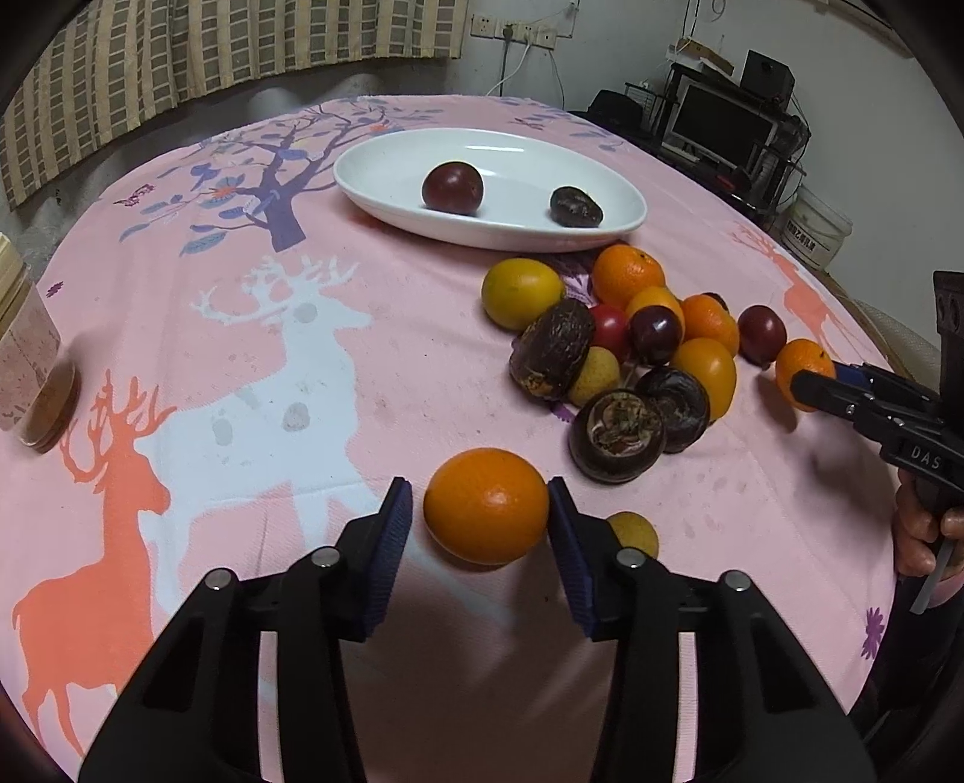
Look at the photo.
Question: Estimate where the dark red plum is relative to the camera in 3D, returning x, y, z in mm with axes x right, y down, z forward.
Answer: -16, -135, 215

